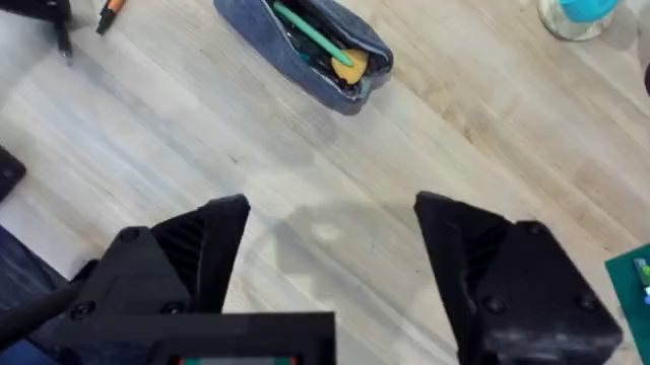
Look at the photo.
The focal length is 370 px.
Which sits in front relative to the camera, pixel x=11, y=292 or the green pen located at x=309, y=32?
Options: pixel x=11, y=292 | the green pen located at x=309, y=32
the green pen located at x=309, y=32
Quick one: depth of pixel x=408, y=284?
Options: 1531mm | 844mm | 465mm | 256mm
465mm
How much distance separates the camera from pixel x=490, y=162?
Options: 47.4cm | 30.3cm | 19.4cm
47.4cm
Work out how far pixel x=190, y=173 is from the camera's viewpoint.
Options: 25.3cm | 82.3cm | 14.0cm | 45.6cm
45.6cm
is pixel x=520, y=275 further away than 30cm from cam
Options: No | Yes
No
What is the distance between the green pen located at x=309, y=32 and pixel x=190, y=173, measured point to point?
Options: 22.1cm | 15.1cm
22.1cm
